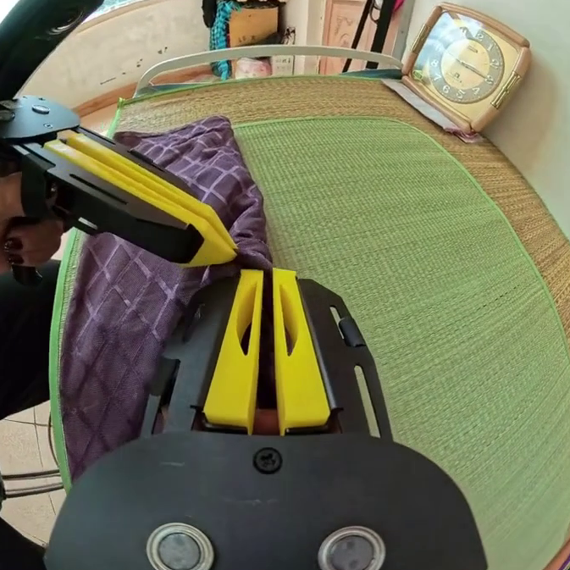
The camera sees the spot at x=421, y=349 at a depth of 18.6 cm.
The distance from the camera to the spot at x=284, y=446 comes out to 4.8 cm.
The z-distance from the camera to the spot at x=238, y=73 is 114.3 cm.
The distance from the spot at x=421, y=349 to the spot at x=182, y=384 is 19.6 cm.
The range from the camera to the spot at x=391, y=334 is 19.1 cm.
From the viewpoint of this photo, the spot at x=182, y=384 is 6.4 cm away.
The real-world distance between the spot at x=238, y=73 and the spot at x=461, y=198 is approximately 159.9 cm.
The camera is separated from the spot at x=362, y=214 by 24.8 cm.
